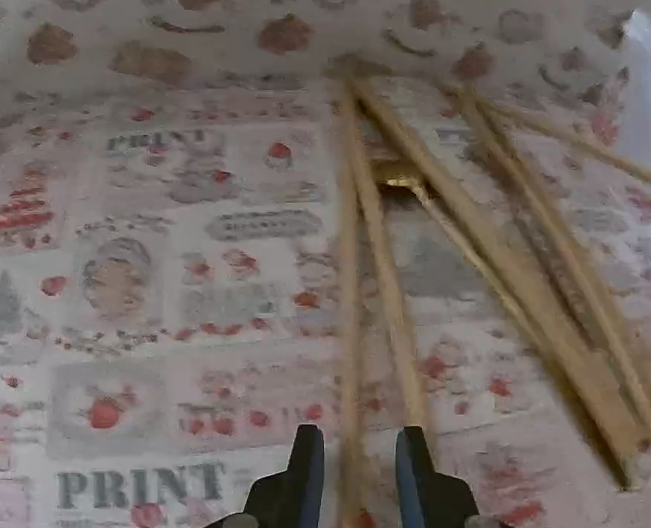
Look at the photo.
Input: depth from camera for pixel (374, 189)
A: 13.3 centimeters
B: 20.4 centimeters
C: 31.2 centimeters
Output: B
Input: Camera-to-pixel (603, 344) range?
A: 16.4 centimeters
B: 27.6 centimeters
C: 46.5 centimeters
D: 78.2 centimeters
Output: A
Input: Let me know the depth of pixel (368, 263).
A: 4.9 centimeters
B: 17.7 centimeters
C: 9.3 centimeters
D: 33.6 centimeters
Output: B
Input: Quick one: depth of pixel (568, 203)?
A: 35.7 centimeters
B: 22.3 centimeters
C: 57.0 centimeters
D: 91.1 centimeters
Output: B
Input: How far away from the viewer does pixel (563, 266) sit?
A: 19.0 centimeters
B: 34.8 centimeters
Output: A
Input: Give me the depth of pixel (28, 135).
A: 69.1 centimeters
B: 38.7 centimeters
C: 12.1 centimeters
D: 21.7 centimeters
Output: D
